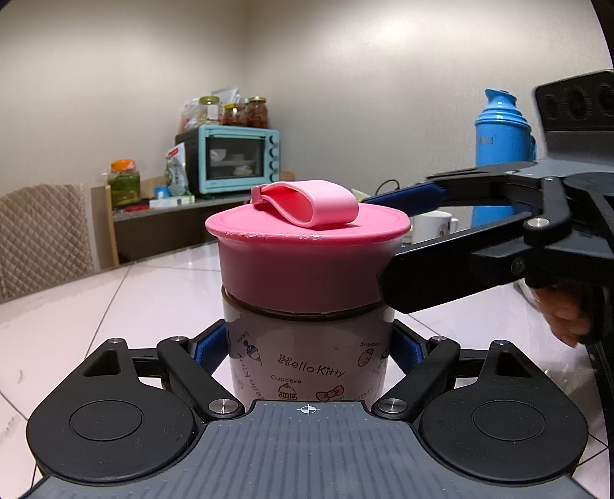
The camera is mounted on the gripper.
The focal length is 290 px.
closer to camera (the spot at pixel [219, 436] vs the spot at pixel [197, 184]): The spot at pixel [219, 436]
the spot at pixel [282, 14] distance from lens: 1135mm
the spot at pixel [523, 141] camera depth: 383mm
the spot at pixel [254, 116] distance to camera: 1206mm
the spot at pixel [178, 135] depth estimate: 1122mm
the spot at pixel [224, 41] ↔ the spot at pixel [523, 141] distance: 1543mm
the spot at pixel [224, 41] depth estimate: 1224mm
